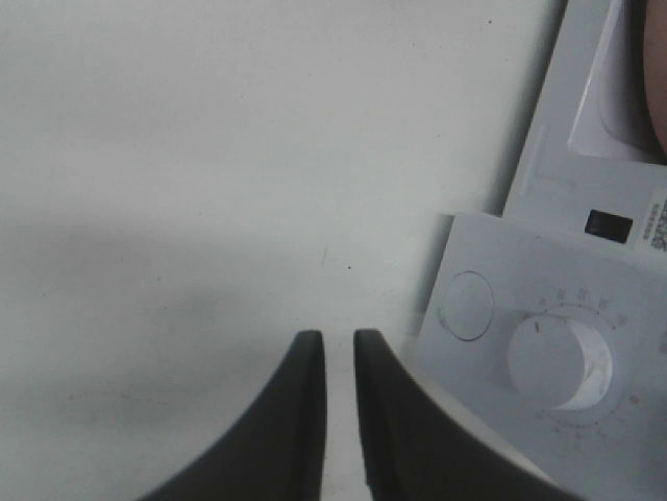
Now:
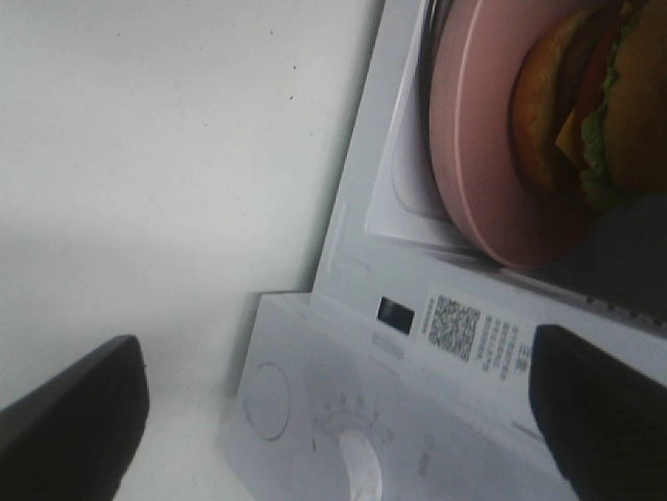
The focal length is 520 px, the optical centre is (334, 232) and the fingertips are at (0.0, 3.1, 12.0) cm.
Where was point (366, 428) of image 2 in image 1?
[591, 317]
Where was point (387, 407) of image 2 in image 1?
[617, 294]
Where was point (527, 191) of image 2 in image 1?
out of view
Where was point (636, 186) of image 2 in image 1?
out of view
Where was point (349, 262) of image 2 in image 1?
[549, 181]
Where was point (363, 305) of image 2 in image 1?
[567, 220]
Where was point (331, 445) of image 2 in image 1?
[559, 325]
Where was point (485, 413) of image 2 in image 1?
out of view
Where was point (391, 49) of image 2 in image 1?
out of view
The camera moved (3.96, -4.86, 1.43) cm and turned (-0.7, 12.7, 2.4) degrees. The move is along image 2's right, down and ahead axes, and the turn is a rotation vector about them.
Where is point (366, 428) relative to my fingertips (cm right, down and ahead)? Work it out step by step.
In image 1: (591, 317)
Lens distortion: small
Corrected for the turn = (591, 317) rotated by (0.7, -12.7, -2.4) degrees = (462, 296)
Shift in y = 296 - 428 = -132 px
Pixels from centre = 296 - 232 = 64 px
Depth = (focal length × move down - pixels from centre × move ahead) / shift = (520 × (-4.86) - 64 × 1.43) / (-132) = (-2527.2 - 91.52) / (-132) = -2618.72 / (-132) = 19.8 cm
Right of the camera = (x - centre x) × depth / focal length = (366 - 334) × 19.8 / 520 = 1.2 cm
Down from the camera = (y - centre y) × depth / focal length = (428 - 232) × 19.8 / 520 = 7.5 cm
From the fingertips = (right, down, depth) - fingertips = (1.2, 7.5, 19.8) - (0.0, 3.1, 12.0) = (1.2, 4.4, 7.8) cm
Between the fingers? no
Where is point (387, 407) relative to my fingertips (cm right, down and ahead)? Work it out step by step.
In image 1: (617, 294)
Lens distortion: small
Corrected for the turn = (617, 294) rotated by (0.7, -12.7, -2.4) degrees = (483, 274)
Shift in y = 274 - 407 = -133 px
Pixels from centre = 274 - 232 = 42 px
Depth = (focal length × move down - pixels from centre × move ahead) / shift = (520 × (-4.86) - 42 × 1.43) / (-133) = (-2527.2 - 60.06) / (-133) = -2587.26 / (-133) = 19.5 cm
Right of the camera = (x - centre x) × depth / focal length = (387 - 334) × 19.5 / 520 = 2.0 cm
Down from the camera = (y - centre y) × depth / focal length = (407 - 232) × 19.5 / 520 = 6.6 cm
From the fingertips = (right, down, depth) - fingertips = (2.0, 6.6, 19.5) - (0.0, 3.1, 12.0) = (2.0, 3.5, 7.5) cm
Between the fingers? no
